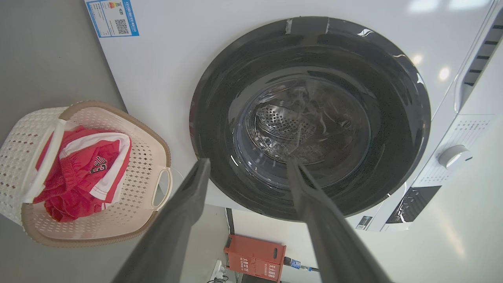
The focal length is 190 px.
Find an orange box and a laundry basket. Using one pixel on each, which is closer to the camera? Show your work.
Orange box: pixel (256, 254), depth ≈ 133.1 cm
Laundry basket: pixel (118, 224), depth ≈ 41.5 cm
Depths: 41.5 < 133.1
Closer to the camera: laundry basket
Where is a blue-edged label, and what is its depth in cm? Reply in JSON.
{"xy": [112, 16], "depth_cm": 39.3}
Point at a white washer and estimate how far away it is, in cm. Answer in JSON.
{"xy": [159, 59], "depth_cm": 41.9}
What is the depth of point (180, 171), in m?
0.61
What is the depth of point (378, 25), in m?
0.29
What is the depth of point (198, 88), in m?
0.40
